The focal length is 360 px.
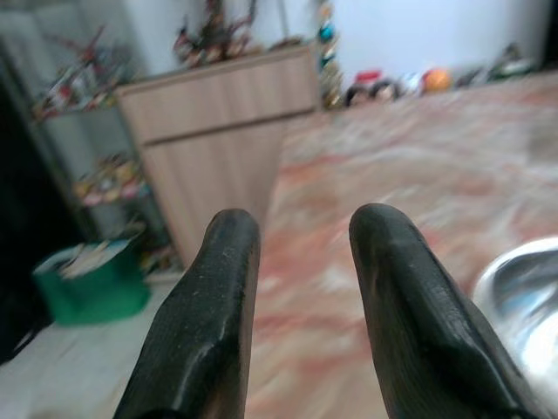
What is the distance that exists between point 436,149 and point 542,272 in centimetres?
37.5

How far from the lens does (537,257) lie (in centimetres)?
23.2

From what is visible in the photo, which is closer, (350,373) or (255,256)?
(255,256)

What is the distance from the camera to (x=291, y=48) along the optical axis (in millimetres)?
962

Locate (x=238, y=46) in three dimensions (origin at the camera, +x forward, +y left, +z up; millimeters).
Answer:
(1009, 119, 458)

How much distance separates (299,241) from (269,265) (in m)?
0.05

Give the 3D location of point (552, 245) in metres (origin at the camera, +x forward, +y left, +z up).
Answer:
(0.234, -0.183, -0.026)

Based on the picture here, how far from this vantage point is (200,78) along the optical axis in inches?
39.93

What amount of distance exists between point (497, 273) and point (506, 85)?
0.88 meters

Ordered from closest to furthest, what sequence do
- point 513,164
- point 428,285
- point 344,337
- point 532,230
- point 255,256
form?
point 428,285, point 255,256, point 344,337, point 532,230, point 513,164

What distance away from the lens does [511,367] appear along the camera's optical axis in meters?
0.06

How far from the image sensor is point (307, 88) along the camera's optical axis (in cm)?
101.2

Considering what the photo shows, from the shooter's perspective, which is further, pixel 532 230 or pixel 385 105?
pixel 385 105

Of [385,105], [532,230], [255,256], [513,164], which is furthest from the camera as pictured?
[385,105]

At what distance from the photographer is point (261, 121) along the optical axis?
106.8cm

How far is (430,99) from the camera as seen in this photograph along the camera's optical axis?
34.98 inches

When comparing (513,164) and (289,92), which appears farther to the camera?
(289,92)

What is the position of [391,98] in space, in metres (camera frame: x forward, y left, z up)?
(1.487, -0.469, 0.458)

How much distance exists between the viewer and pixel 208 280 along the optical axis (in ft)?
0.22

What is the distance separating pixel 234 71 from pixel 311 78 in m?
0.22

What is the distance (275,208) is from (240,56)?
68.5 cm

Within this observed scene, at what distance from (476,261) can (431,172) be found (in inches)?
8.43

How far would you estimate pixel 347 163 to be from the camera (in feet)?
1.94
